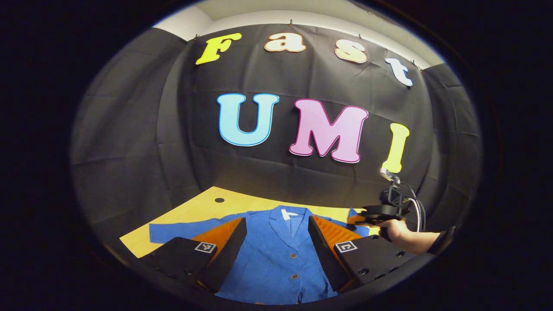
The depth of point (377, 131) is 0.52 metres.
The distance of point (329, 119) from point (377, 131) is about 0.25 metres.
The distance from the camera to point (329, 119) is 0.57 metres.
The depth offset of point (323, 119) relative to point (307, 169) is -0.10 metres.
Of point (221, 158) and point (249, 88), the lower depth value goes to point (249, 88).
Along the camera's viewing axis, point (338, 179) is 0.65 metres out.
